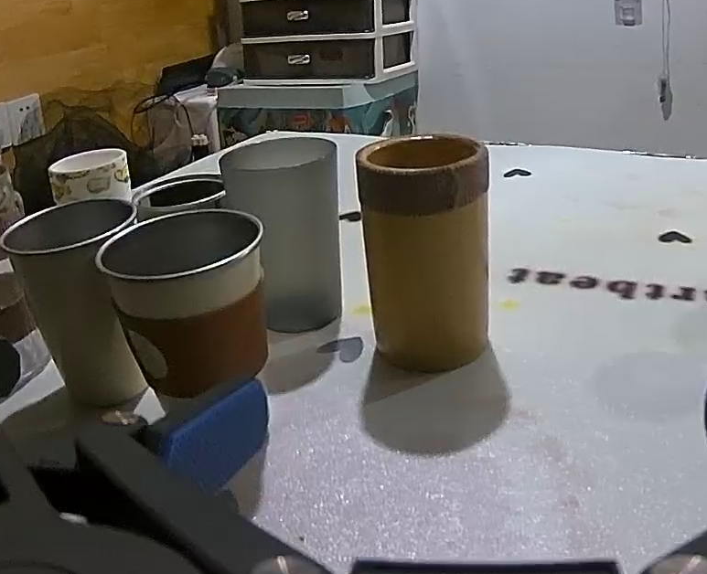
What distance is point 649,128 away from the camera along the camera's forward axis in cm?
126.7

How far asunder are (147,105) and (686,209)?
49.06 inches

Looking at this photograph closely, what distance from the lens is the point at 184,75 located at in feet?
5.08

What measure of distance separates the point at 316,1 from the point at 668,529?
1257mm

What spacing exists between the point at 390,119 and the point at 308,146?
1.01 m

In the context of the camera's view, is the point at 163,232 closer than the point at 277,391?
Yes

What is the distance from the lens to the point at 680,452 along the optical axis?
0.29 meters

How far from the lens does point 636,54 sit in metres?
1.22

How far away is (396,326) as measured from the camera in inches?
15.31

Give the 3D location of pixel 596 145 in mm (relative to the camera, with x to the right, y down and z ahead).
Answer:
(504, -294, 1339)

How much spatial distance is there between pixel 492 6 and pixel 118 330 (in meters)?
1.22

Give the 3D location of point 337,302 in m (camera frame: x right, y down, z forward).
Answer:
(-0.011, 0.010, 0.459)

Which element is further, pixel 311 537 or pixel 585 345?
pixel 585 345

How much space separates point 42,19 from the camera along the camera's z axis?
1224 mm

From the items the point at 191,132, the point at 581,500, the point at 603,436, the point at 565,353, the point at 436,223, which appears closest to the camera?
the point at 581,500

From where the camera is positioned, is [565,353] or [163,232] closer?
[163,232]

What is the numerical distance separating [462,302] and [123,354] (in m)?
0.20

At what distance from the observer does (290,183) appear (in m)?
0.41

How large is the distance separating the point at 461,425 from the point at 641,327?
14.4 cm

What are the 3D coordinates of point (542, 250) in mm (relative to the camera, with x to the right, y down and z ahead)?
(150, -28, 527)

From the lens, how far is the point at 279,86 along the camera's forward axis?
132.4 centimetres

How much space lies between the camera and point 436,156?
389mm

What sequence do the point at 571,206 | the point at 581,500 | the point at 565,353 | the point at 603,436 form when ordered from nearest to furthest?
the point at 581,500 → the point at 603,436 → the point at 565,353 → the point at 571,206
